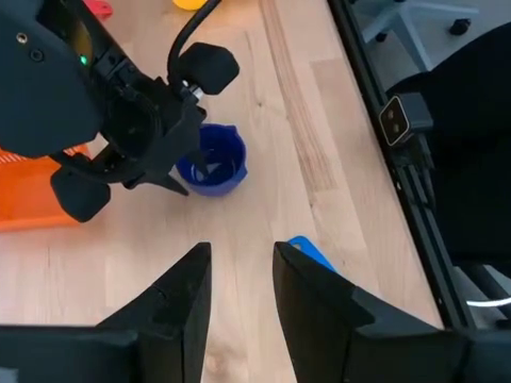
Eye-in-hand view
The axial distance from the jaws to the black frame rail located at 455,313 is 17.5 cm.
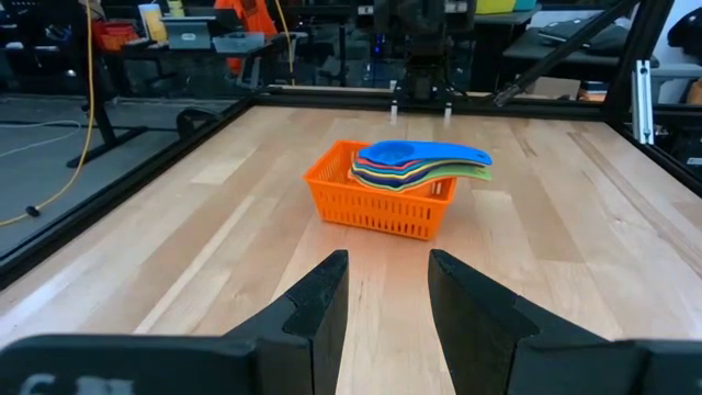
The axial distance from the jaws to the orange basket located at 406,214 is 22.9 cm.
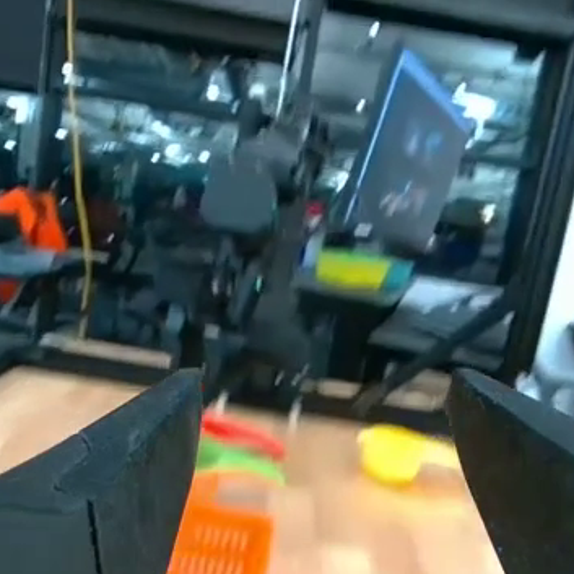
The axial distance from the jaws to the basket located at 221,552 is 20.9 cm.
